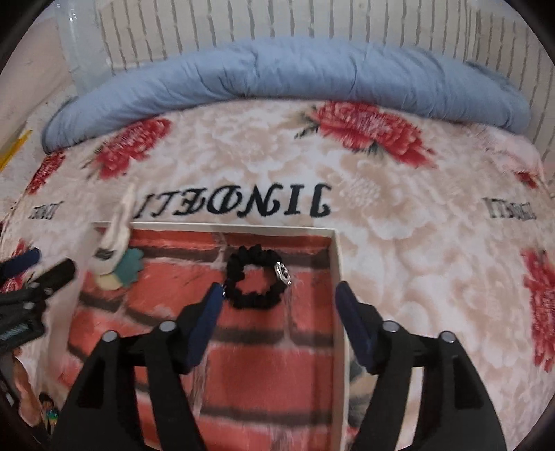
Tell me the distance between the camera and the floral fleece blanket at pixel [399, 215]. Answer in inches. No need to be exact. Digits only.
9
Distance from camera to the rolled blue quilt at pixel [277, 73]: does it exceed 10 inches? (Y/N)
Y
Let me know the depth of the black scrunchie at pixel [255, 281]. Answer in inches. No need to be exact. Digits only.
8
